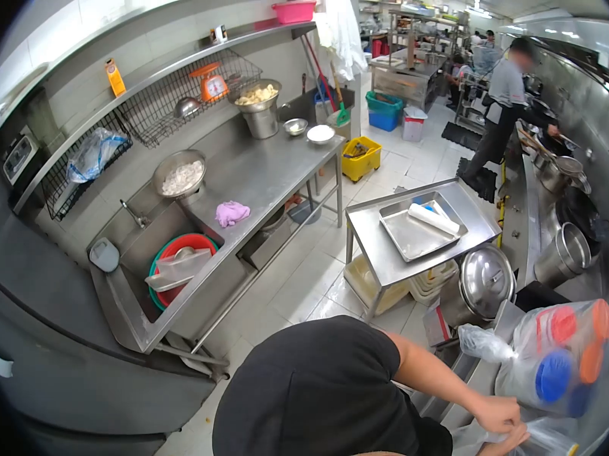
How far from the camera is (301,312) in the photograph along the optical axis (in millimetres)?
1623

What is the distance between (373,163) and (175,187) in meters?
1.768

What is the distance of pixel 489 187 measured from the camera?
1939 millimetres

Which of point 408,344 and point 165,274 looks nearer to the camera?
point 408,344

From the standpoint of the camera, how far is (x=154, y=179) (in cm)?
106.9

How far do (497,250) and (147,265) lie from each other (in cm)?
191.1

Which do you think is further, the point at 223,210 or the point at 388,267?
the point at 223,210

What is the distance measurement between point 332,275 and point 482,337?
1.288 m

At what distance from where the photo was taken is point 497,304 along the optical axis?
0.742 m

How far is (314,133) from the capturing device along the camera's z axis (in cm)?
127.9

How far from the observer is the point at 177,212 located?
120.2 cm

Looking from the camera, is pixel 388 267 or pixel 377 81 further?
pixel 377 81

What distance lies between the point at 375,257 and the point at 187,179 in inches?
40.52

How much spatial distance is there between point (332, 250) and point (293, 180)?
84.8 centimetres

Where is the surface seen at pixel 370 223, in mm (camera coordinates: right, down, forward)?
(294, -21, 1014)

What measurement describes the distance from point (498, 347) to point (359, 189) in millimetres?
1924

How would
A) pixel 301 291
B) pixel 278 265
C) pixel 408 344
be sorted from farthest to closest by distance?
pixel 278 265
pixel 301 291
pixel 408 344

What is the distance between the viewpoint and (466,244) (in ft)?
2.906

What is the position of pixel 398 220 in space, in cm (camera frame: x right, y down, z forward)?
(43.1, -3.1, 101.7)

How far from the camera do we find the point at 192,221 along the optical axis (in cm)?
120.4

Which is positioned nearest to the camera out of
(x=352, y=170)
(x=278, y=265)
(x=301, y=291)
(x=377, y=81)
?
(x=301, y=291)

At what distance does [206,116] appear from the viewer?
1250mm

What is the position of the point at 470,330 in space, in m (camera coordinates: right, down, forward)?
(0.515, 0.334, 0.548)
